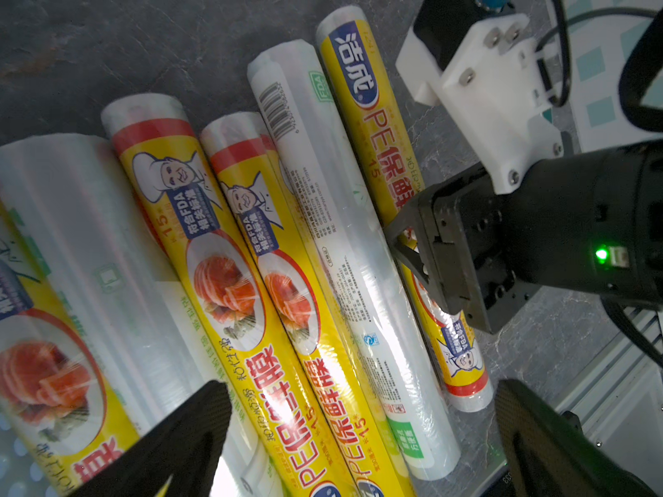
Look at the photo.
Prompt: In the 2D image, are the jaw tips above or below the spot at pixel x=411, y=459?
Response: Above.

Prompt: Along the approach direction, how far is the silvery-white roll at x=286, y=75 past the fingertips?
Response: 5.0 inches.

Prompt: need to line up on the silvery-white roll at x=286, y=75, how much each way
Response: Left: 1.7 inches, then up: 3.8 inches.

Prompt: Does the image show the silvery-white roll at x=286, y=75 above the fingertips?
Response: Yes.

